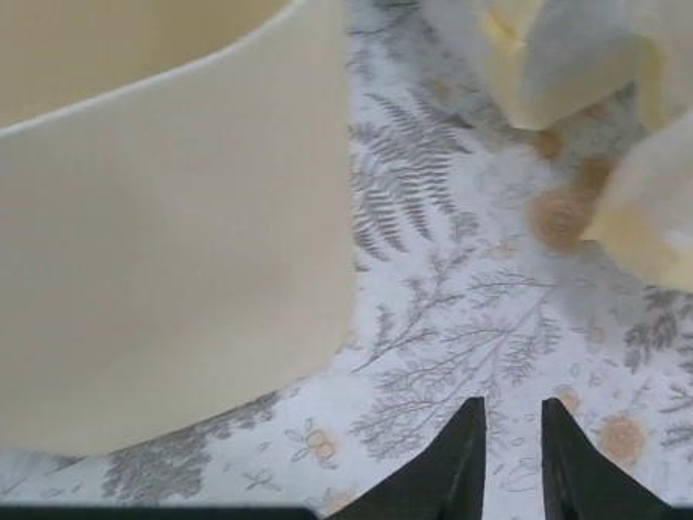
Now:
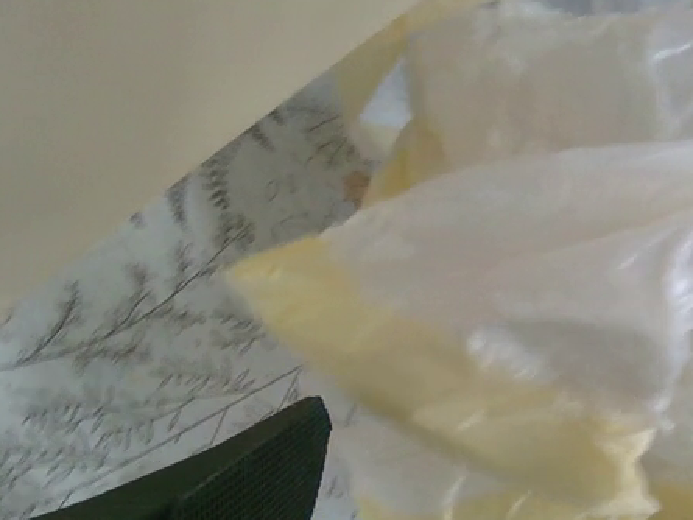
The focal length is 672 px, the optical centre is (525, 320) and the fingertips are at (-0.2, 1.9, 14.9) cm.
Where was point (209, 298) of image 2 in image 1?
[461, 279]
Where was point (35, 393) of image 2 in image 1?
[383, 374]
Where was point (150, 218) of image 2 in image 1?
[407, 241]
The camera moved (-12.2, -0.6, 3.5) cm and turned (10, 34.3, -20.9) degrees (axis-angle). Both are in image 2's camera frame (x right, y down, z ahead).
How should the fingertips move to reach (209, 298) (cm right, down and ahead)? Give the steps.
Match in image 1: (461, 279)
Lens distortion: small
Without the rotation = (461, 279) rotated by (-10, -34.3, 20.9) degrees = (-21, 288)
Shift in x = -21 - 209 = -230 px
Pixels from centre = -21 - 525 = -546 px
Depth = (focal length * move right - pixels from centre * move ahead) / shift = (672 * (-12.2) - (-546) * 3.5) / (-230) = (-8198.4 - (-1911)) / (-230) = -6287.4 / (-230) = 27.3 cm
Right of the camera = (x - centre x) * depth / focal length = (209 - 525) * 27.3 / 672 = -12.8 cm
Down from the camera = (y - centre y) * depth / focal length = (298 - 320) * 27.3 / 672 = -0.9 cm
Offset = (right, down, depth) - fingertips = (-12.8, -0.9, 27.3) - (-0.2, 1.9, 14.9) = (-12.6, -2.8, 12.4) cm
Between the fingers? no
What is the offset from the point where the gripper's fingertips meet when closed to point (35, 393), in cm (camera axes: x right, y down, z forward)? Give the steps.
Match in image 1: (383, 374)
Lens distortion: small
Without the rotation = (383, 374) rotated by (-10, -34.3, 20.9) degrees = (-225, 367)
Shift in x = -225 - 35 = -260 px
Pixels from centre = -225 - 525 = -750 px
Depth = (focal length * move right - pixels from centre * move ahead) / shift = (672 * (-12.2) - (-750) * 3.5) / (-260) = (-8198.4 - (-2625)) / (-260) = -5573.4 / (-260) = 21.4 cm
Right of the camera: about -15.8 cm
Down from the camera: about 2.4 cm
Offset = (right, down, depth) - fingertips = (-15.8, 2.4, 21.4) - (-0.2, 1.9, 14.9) = (-15.6, 0.5, 6.5) cm
Between the fingers? no
